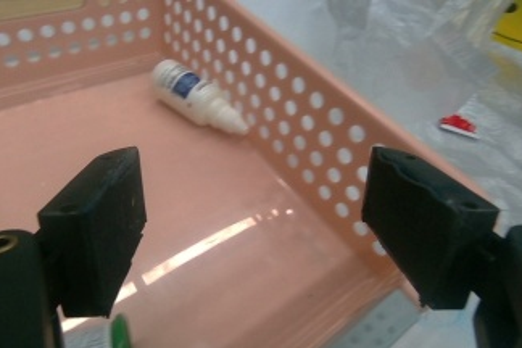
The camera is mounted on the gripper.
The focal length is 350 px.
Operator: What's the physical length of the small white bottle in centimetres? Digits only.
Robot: 8.2
